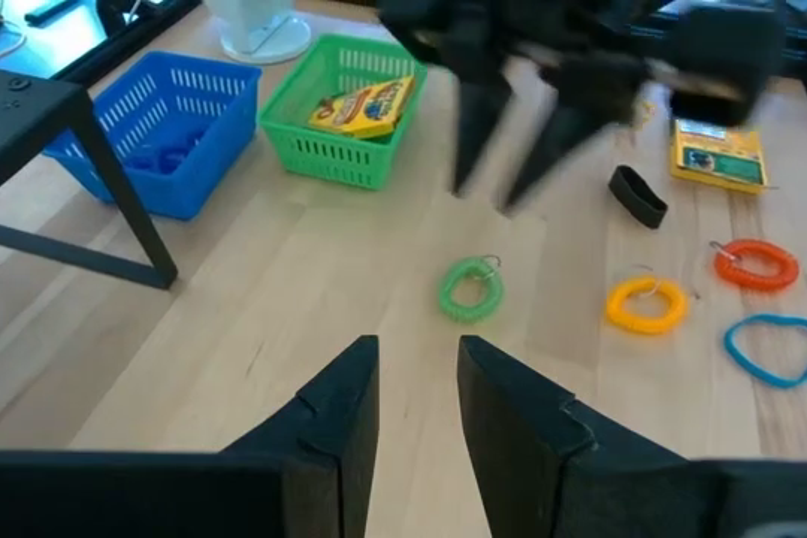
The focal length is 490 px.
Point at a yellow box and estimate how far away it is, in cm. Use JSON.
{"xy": [715, 151], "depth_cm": 42.9}
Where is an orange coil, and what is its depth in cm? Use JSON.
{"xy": [744, 247], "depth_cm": 36.5}
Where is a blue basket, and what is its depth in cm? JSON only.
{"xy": [177, 106], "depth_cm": 46.1}
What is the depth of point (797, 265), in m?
0.352
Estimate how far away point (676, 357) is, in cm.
31.3
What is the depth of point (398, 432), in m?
0.282
